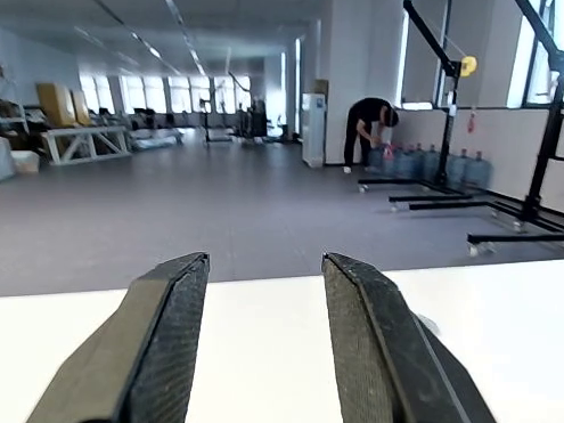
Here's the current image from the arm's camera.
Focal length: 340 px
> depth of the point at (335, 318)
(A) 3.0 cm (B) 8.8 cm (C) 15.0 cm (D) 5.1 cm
B
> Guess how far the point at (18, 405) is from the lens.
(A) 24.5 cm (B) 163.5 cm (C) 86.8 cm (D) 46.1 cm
A
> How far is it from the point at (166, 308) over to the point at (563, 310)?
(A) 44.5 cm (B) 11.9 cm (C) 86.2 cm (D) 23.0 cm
A
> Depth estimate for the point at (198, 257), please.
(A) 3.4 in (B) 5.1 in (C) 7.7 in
A
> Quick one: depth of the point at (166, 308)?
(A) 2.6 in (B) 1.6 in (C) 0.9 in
A
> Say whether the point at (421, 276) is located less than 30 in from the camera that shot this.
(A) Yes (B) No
A
